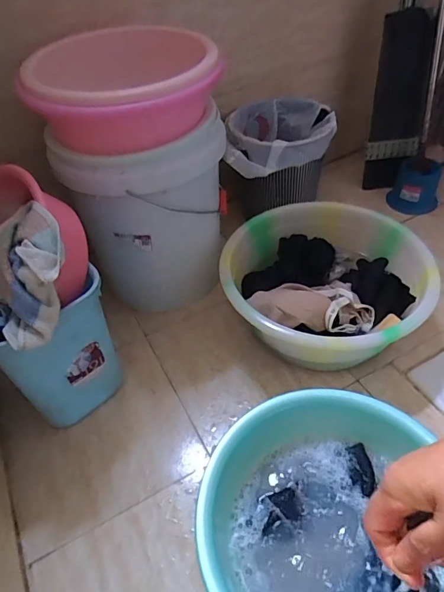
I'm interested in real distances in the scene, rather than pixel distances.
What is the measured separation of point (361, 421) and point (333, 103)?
2.908 ft

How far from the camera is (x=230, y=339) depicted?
0.84 meters

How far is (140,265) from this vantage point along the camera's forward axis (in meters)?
0.80

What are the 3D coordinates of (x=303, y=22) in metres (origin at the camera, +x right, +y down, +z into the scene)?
(0.183, -0.616, 0.939)

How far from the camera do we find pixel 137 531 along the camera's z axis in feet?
2.01

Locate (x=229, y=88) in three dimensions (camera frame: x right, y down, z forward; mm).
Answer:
(17, -491, 988)

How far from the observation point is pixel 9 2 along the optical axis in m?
0.68

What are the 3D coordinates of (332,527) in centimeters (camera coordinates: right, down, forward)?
(14.9, 31.2, 56.3)

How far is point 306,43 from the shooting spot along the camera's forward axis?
0.98 metres

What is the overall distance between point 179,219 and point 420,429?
0.50 metres

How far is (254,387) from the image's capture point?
30.29 inches

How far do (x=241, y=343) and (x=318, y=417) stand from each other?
0.25 m

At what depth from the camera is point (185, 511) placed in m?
0.64

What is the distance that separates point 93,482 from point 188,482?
15.3 centimetres

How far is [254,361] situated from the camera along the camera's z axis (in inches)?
31.73

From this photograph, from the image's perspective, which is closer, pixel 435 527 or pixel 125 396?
pixel 435 527

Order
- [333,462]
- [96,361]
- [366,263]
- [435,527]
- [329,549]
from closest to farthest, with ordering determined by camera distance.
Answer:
[435,527] → [329,549] → [333,462] → [96,361] → [366,263]

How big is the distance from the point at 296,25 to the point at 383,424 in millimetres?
861

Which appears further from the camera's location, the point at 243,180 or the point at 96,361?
the point at 243,180

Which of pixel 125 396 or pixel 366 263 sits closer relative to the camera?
pixel 125 396

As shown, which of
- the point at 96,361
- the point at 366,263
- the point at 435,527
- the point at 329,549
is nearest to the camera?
the point at 435,527

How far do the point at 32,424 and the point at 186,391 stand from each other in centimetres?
26.9

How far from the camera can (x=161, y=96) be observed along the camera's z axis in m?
0.57
